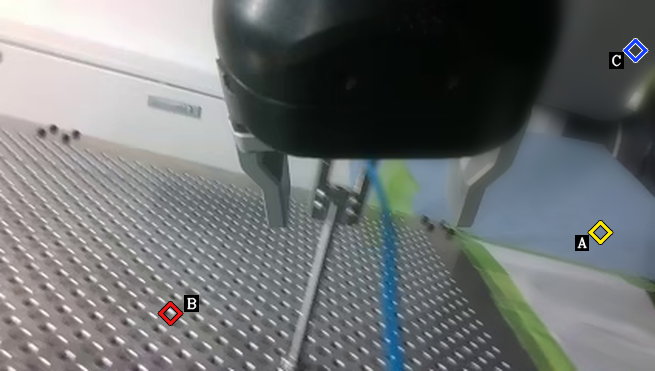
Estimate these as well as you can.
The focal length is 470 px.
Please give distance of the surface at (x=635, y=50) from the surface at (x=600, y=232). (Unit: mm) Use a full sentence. The direct distance between the surface at (x=635, y=50) and the surface at (x=600, y=232) works out to 495 mm.
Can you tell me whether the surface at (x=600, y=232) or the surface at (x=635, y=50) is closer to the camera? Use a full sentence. Comparing how far the surface at (x=600, y=232) and the surface at (x=635, y=50) are from the camera, the nearer is the surface at (x=600, y=232).
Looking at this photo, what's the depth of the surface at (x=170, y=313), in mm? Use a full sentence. The surface at (x=170, y=313) lies at roughly 328 mm from the camera.
